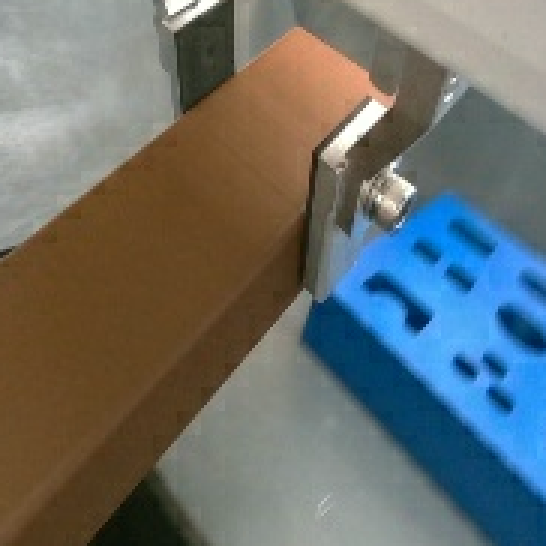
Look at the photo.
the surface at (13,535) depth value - 84 mm.
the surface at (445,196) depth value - 507 mm.
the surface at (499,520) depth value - 301 mm.
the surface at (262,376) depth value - 350 mm.
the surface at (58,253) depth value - 114 mm.
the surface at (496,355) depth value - 353 mm.
